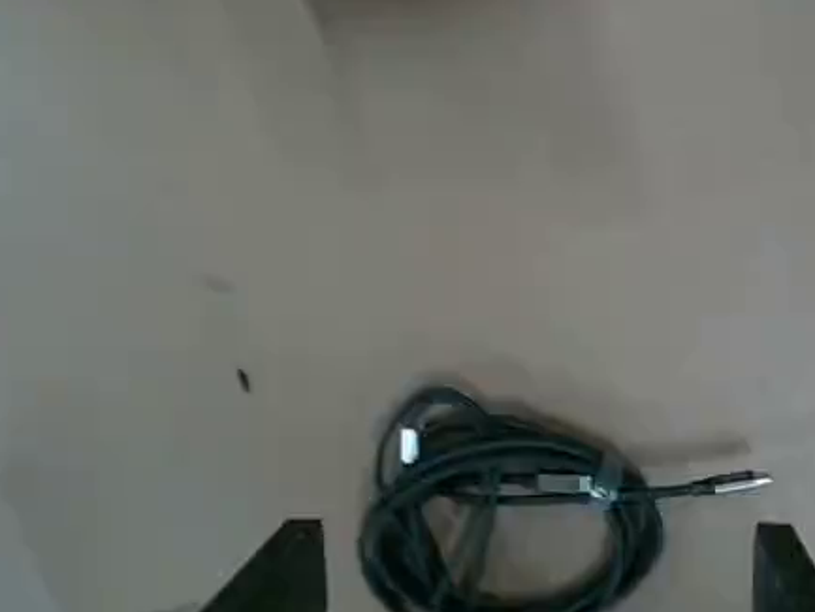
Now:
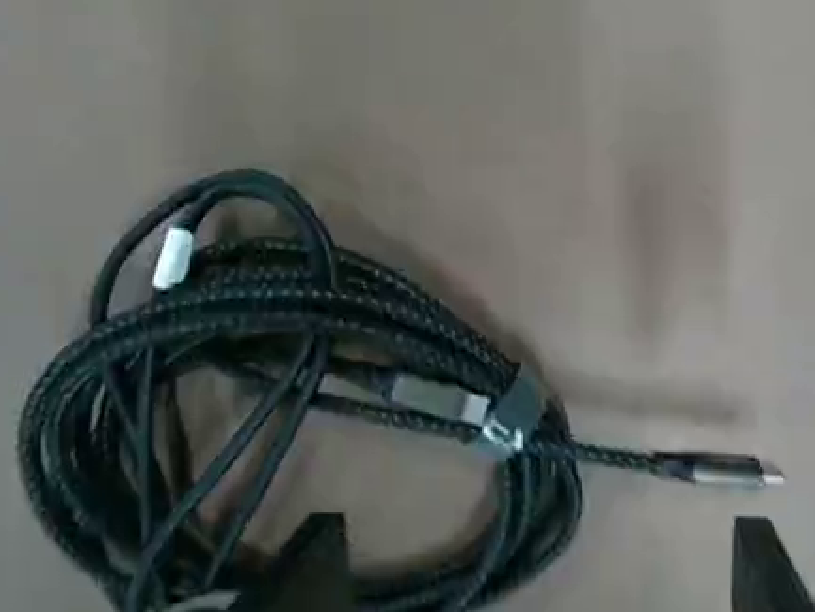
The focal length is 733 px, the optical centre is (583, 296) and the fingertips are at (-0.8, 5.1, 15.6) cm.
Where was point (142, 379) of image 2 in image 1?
[409, 514]
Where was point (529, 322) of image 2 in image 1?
[603, 425]
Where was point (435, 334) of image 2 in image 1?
[552, 448]
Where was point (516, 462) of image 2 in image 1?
[616, 509]
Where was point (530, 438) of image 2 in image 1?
[619, 492]
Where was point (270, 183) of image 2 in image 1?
[447, 392]
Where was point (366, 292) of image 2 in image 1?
[509, 436]
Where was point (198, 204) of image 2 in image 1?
[413, 412]
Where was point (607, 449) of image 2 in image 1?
[666, 487]
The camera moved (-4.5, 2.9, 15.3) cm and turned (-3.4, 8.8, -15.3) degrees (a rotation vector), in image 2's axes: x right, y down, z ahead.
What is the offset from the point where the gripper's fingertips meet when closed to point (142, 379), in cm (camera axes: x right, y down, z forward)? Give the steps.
In image 1: (409, 514)
Lens distortion: small
Without the rotation = (409, 514) rotated by (3.4, -8.8, 15.3) degrees = (240, 408)
Shift in x = 240 - 142 = 98 px
Pixels from centre = 240 - 583 = -343 px
Depth = (focal length * move right - pixels from centre * move ahead) / shift = (733 * (-4.5) - (-343) * 15.3) / 98 = (-3298.5 - (-5247.9)) / 98 = 1949.4 / 98 = 19.9 cm
Right of the camera = (x - centre x) * depth / focal length = (142 - 583) * 19.9 / 733 = -12.0 cm
Down from the camera = (y - centre y) * depth / focal length = (379 - 296) * 19.9 / 733 = 2.3 cm
Offset = (right, down, depth) - fingertips = (-12.0, 2.3, 19.9) - (-0.8, 5.1, 15.6) = (-11.2, -2.8, 4.3) cm
Between the fingers? no
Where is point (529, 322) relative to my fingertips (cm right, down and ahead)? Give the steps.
In image 1: (603, 425)
Lens distortion: small
Without the rotation = (603, 425) rotated by (3.4, -8.8, 15.3) degrees = (462, 368)
Shift in x = 462 - 529 = -67 px
Pixels from centre = 462 - 583 = -121 px
Depth = (focal length * move right - pixels from centre * move ahead) / shift = (733 * (-4.5) - (-121) * 15.3) / (-67) = (-3298.5 - (-1851.3)) / (-67) = -1447.2 / (-67) = 21.6 cm
Right of the camera = (x - centre x) * depth / focal length = (529 - 583) * 21.6 / 733 = -1.6 cm
Down from the camera = (y - centre y) * depth / focal length = (322 - 296) * 21.6 / 733 = 0.8 cm
Offset = (right, down, depth) - fingertips = (-1.6, 0.8, 21.6) - (-0.8, 5.1, 15.6) = (-0.8, -4.3, 6.0) cm
Between the fingers? no
